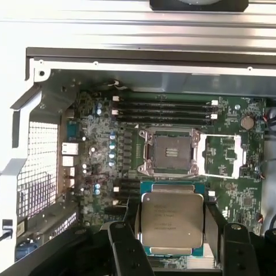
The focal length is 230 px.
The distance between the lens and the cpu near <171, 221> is 6 inches.
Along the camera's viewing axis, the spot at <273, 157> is 14 inches out.
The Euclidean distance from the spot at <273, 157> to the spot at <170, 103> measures 7 inches.
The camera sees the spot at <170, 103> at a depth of 14 inches.
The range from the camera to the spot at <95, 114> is 14 inches.
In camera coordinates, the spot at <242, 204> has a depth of 13 inches.
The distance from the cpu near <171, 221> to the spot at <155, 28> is 13 inches.
